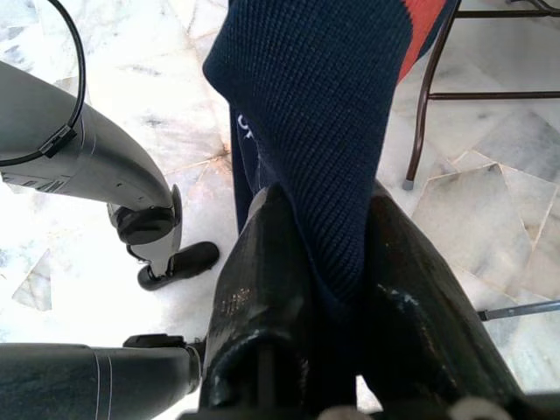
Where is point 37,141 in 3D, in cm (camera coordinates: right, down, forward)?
(-19.5, -5.1, 28.1)

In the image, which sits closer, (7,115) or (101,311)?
(7,115)

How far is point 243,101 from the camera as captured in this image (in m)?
0.071

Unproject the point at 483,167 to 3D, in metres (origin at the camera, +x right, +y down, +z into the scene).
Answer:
(0.552, -0.100, 0.945)

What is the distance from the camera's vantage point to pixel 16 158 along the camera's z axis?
10.87 inches

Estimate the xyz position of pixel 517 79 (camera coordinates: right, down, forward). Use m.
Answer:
(0.700, -0.368, 1.025)

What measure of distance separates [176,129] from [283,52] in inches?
37.20

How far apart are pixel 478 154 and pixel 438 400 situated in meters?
1.046

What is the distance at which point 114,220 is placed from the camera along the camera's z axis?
47.2cm

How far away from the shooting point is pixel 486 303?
836mm

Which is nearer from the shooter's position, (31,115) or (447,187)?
(31,115)

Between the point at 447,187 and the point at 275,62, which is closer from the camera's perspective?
the point at 275,62

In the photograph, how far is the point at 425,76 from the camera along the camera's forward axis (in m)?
0.827

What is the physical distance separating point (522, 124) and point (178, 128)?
0.964 meters

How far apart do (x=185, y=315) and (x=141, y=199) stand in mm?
447

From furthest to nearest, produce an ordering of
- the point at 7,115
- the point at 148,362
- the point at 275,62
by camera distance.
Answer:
the point at 148,362 > the point at 7,115 > the point at 275,62

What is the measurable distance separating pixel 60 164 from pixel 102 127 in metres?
0.058

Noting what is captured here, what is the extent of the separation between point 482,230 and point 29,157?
0.950 m

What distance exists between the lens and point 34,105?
0.909 feet

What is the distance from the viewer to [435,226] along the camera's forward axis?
0.891m

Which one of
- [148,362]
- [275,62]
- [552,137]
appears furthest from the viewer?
[552,137]

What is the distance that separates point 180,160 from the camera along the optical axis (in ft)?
3.014

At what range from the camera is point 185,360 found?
17.17 inches
